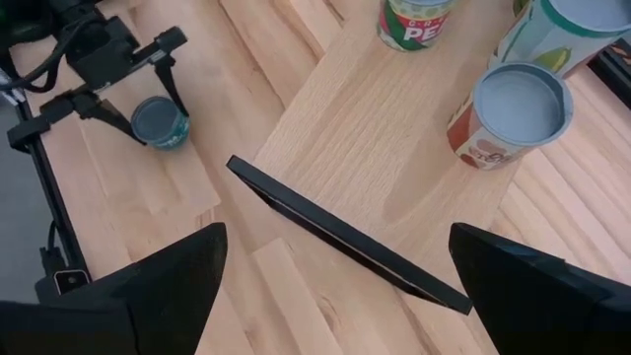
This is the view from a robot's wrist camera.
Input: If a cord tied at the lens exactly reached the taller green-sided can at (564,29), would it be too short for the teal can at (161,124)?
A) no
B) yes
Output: B
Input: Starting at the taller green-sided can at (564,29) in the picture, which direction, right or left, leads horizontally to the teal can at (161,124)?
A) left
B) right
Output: A
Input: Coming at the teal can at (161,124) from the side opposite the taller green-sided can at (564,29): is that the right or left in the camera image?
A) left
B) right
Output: A
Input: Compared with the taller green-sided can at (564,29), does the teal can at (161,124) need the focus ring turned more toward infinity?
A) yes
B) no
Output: A
